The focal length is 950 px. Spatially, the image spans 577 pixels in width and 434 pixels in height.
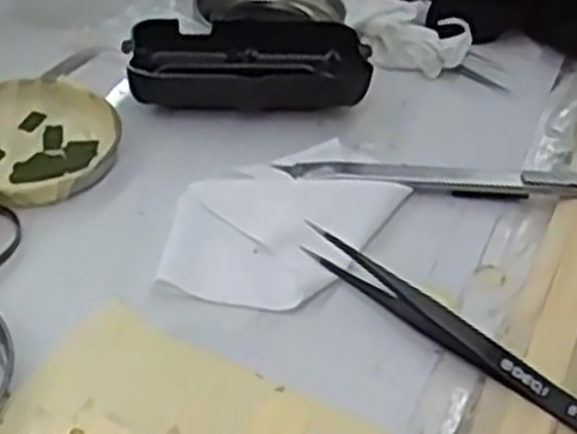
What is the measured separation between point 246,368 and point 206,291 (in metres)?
0.037

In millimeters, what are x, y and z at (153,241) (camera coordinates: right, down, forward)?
(-52, 10, 362)

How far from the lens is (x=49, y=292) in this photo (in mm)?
341

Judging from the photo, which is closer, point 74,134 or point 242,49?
point 74,134

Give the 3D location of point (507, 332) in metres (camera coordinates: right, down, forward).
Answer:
(0.079, 0.041, 0.348)

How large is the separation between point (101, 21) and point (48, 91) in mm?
68

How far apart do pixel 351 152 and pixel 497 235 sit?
0.072m

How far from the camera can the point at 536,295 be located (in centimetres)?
35.9

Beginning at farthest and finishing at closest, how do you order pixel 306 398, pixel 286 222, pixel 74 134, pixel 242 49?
pixel 242 49
pixel 74 134
pixel 286 222
pixel 306 398

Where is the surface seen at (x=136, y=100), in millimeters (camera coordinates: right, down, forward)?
(-69, -53, 424)

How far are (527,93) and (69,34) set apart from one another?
0.749 feet

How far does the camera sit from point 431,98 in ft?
1.527

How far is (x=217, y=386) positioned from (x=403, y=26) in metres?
0.241

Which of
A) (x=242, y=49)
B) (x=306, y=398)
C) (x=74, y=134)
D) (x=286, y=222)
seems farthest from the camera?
(x=242, y=49)

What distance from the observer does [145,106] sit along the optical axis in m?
0.424

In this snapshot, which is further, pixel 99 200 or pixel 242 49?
pixel 242 49

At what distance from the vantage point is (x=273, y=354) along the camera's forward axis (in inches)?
12.93

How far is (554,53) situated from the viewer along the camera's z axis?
0.511 m

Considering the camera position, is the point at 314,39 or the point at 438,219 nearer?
the point at 438,219

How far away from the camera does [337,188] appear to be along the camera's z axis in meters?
0.394

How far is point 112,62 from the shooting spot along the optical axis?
451 millimetres

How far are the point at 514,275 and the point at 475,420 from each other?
7.3cm

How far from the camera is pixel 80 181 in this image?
37.7 centimetres
